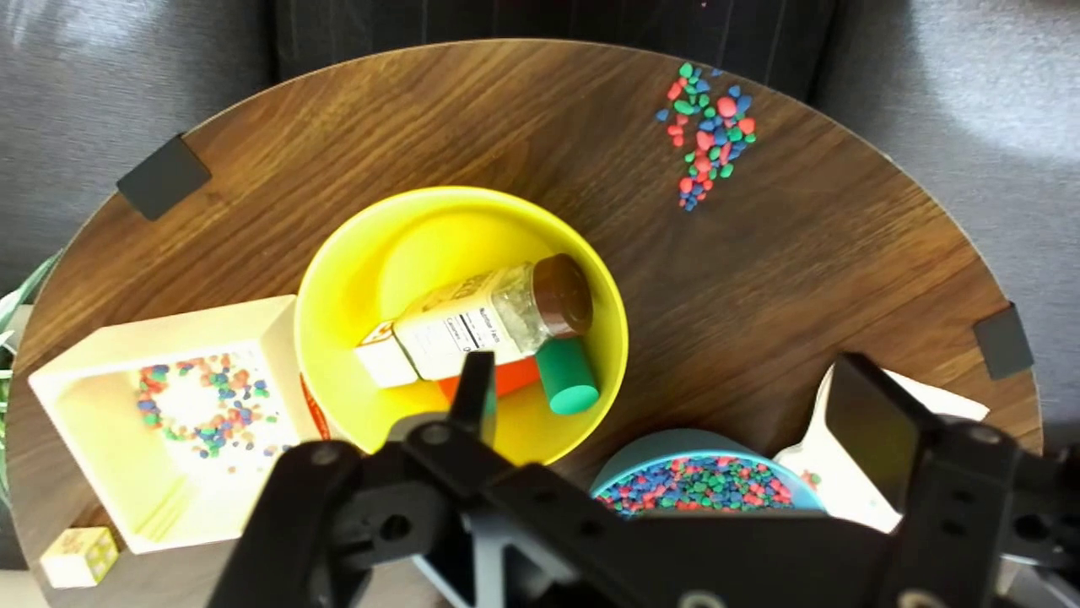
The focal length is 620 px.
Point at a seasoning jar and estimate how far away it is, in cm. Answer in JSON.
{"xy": [515, 306], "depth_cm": 31.8}
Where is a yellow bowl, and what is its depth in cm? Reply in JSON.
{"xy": [436, 235], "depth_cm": 36.6}
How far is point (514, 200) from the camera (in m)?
0.296
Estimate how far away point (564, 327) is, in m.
0.314
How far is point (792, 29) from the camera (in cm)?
125.3
